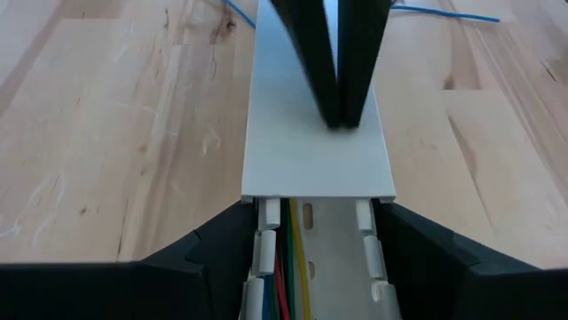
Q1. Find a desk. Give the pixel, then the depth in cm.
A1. [114, 133], 16.2 cm

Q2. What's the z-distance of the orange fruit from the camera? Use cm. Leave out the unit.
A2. not in the image

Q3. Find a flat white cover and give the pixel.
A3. [302, 152]

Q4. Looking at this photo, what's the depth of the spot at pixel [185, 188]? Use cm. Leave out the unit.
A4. 14.6

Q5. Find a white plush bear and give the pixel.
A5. no white plush bear visible

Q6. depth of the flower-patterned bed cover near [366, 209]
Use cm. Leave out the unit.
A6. not in the image

